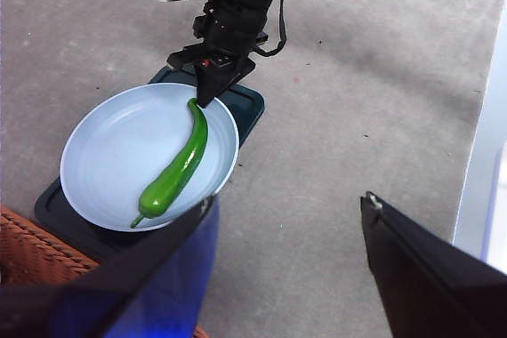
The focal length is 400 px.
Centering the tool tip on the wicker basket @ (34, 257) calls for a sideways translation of 244 millimeters left.
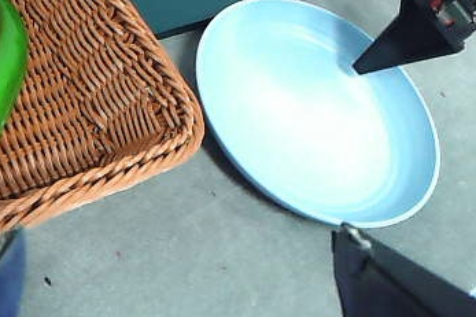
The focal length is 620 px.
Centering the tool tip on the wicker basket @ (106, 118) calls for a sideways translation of 46 millimeters left.
